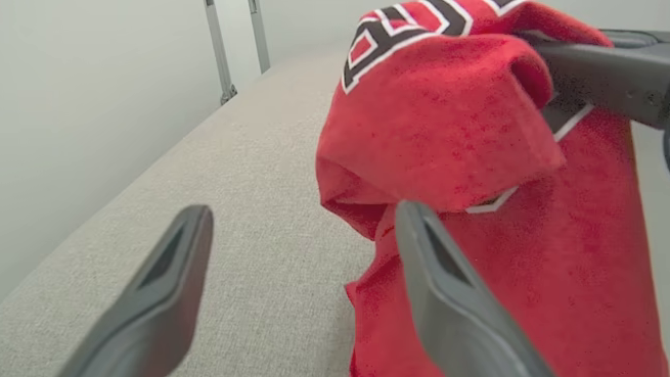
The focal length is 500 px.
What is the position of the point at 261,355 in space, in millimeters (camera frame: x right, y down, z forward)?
(-48, 109, 327)

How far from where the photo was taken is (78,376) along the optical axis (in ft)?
0.217

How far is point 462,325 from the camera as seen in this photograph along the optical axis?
7.4cm

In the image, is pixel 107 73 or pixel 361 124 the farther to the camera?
pixel 107 73

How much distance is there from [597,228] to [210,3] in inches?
53.52

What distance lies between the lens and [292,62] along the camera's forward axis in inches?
41.71

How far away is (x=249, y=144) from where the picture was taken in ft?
2.005

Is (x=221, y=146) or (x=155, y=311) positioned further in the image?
(x=221, y=146)

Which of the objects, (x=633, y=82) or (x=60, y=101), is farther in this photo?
(x=60, y=101)

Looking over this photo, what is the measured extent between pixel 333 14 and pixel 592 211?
1.246 meters

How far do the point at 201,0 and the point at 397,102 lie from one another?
1.282 metres

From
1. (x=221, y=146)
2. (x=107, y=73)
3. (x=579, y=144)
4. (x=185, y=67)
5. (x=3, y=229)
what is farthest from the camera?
(x=185, y=67)

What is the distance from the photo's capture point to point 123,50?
39.09 inches

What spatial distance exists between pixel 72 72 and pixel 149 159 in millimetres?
274

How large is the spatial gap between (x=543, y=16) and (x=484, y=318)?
0.143 metres

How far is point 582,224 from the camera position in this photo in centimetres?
18.4

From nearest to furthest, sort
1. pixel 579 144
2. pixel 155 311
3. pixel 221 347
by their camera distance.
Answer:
pixel 155 311 → pixel 579 144 → pixel 221 347

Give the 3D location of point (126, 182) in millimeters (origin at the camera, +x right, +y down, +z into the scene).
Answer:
(-427, -13, 1005)

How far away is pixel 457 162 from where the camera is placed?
0.159m

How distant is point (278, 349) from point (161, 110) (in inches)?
36.43

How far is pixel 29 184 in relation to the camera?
2.515 ft

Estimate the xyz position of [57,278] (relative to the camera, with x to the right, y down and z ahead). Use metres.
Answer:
(-0.249, 0.081, 0.437)

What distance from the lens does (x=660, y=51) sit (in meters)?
0.163
